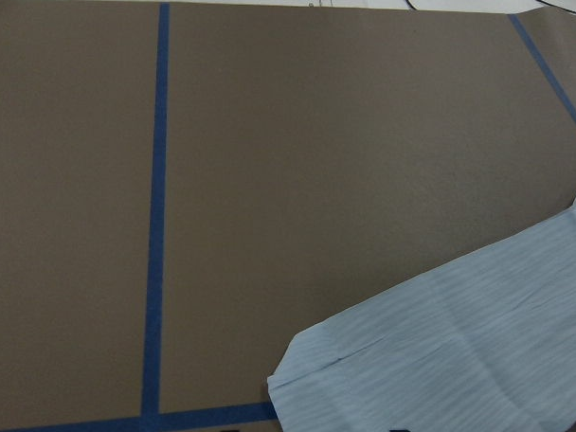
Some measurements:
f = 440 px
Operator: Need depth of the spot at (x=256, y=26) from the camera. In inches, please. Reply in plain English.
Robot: The spot at (x=256, y=26) is at a depth of 17.7 inches.
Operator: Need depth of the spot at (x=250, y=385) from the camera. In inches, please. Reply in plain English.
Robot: The spot at (x=250, y=385) is at a depth of 10.5 inches.
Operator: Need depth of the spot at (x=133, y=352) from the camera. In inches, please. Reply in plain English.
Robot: The spot at (x=133, y=352) is at a depth of 10.5 inches.
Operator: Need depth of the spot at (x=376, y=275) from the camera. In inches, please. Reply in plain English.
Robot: The spot at (x=376, y=275) is at a depth of 12.5 inches.
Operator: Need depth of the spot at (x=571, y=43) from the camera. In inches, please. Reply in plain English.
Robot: The spot at (x=571, y=43) is at a depth of 20.1 inches.
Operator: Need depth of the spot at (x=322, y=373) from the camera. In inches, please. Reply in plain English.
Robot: The spot at (x=322, y=373) is at a depth of 10.8 inches.
